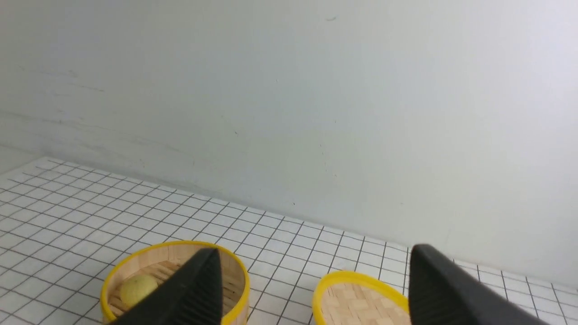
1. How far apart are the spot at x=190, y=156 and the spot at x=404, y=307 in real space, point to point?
0.597 meters
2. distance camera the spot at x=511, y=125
0.739 meters
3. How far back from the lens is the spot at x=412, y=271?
0.115 meters
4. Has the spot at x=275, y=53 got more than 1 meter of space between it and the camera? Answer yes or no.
No
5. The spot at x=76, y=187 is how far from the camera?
1.017 meters
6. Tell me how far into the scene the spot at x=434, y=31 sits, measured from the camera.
0.716 meters
